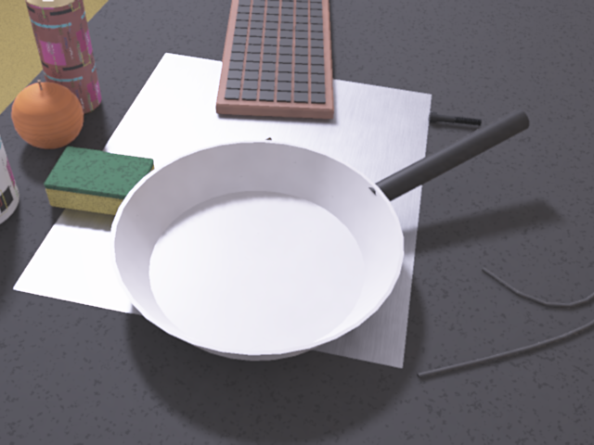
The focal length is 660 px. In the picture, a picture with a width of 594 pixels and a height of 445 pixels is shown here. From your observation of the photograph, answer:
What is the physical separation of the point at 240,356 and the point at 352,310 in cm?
10.9

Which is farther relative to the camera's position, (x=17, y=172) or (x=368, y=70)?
(x=368, y=70)

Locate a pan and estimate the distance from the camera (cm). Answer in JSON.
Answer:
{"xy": [270, 242], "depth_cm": 59.6}

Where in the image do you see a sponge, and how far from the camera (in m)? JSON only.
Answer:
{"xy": [95, 179], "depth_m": 0.606}

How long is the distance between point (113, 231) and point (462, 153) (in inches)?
12.55

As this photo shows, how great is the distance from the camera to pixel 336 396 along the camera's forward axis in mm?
496

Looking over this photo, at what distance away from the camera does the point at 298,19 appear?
0.85 metres

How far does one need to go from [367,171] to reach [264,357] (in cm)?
25.9

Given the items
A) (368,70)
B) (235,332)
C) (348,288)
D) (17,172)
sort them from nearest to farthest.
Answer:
(235,332)
(348,288)
(17,172)
(368,70)

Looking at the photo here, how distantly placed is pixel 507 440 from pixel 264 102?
1.392 ft

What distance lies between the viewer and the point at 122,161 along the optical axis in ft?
2.05

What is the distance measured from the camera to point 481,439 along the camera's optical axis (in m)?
0.48

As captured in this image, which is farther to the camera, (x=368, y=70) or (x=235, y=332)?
(x=368, y=70)

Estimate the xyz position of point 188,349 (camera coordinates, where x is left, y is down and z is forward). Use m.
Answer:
(0.084, 0.099, 0.518)

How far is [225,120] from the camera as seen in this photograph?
2.380ft

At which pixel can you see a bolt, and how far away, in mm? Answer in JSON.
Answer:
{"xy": [452, 119], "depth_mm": 733}

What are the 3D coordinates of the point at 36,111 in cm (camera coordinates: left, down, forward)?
(24.9, -10.6, 63.2)

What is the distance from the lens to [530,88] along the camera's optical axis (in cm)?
79.9

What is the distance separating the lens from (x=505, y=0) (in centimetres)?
95.5

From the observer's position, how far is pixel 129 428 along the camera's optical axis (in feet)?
1.54
